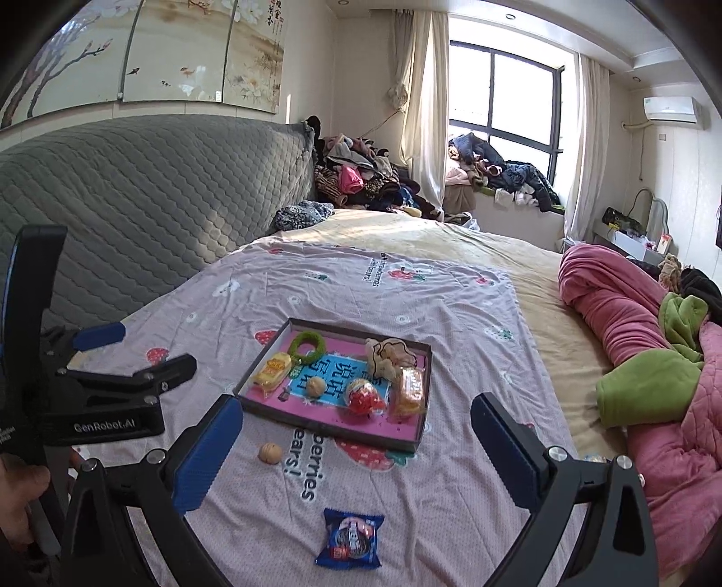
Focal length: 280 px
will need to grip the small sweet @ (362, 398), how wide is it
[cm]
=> Best guess: 5.1 centimeters.
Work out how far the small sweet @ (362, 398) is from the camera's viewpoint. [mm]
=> It's 397 millimeters away.
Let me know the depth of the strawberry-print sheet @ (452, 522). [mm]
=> It's roughly 265 millimeters from the lens.
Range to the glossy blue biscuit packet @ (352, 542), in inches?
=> Its depth is about 9.1 inches.
